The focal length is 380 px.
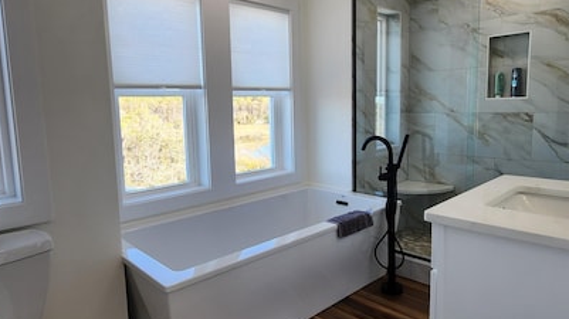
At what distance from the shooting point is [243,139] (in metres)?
3.12

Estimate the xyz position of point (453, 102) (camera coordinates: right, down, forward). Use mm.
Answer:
(1444, -492, 3308)

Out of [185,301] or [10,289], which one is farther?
[185,301]

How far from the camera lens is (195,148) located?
2810 mm

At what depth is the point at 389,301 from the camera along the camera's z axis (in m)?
2.61

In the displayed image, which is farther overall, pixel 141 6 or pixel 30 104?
pixel 141 6

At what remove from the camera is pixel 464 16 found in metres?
3.23

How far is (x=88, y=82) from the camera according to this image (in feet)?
5.69

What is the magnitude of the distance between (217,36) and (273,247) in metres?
1.58

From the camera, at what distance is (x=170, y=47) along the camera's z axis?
8.33ft

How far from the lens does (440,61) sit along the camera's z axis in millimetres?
3410

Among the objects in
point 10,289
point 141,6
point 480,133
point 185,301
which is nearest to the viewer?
point 10,289

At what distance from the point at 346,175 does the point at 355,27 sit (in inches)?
48.5

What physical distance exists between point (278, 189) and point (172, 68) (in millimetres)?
1382

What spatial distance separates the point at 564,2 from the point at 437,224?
255cm

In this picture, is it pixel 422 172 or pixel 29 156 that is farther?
pixel 422 172

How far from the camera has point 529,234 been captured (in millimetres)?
1213

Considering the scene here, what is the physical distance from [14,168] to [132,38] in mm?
1133

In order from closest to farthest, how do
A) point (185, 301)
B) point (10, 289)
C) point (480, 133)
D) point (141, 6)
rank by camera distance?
point (10, 289) → point (185, 301) → point (141, 6) → point (480, 133)

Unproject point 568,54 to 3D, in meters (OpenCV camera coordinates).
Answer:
(2.14, -0.80, 2.93)

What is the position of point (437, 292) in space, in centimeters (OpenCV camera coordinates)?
(57, 50, 145)

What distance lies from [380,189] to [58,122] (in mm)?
2531

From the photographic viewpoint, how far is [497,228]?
1.27m
